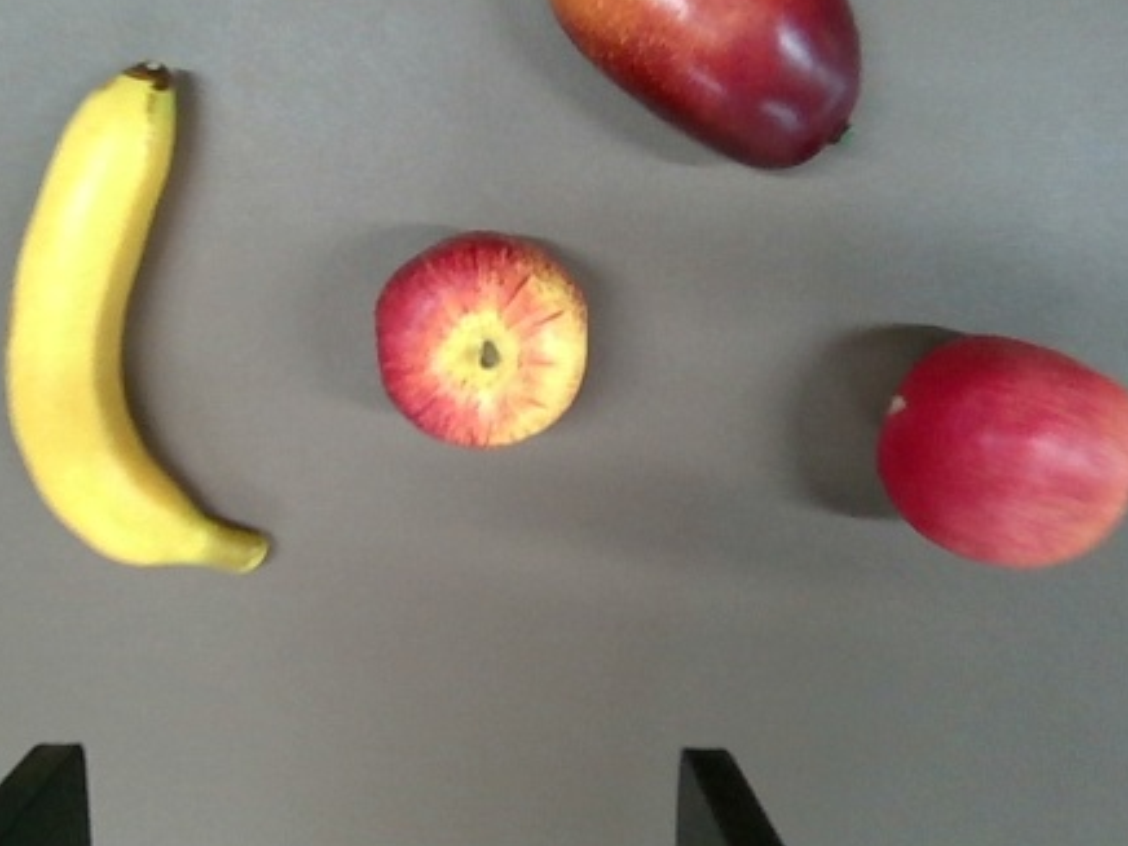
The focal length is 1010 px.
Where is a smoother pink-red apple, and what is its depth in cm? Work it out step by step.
Position in the image: (1015, 451)
Edge pixels: (961, 555), (1061, 356)
Size in pixels = √((1061 - 961)² + (555 - 356)²) = 223 px
Real size ≈ 7.1 cm
Depth = focal length · real size / size in pixels = 1010 · 7.1 / 223 = 32.2 cm
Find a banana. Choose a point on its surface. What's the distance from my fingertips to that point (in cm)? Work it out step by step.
Where the fingertips would meet: pixel (382, 804), depth ≈ 16.4 cm
Banana: pixel (94, 472), depth ≈ 37.2 cm
Forward = object depth - fingertip depth = 37.2 - 16.4 = 20.8 cm
Right of the fingertips ≈ -12.0 cm
Down from the fingertips ≈ -4.5 cm
Distance = √(forward² + right² + down²) = √(20.8² + (-12.0)² + (-4.5)²) = 24.4 cm
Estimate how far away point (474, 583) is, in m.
0.409
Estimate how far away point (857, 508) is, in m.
0.388
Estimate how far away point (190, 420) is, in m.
0.400
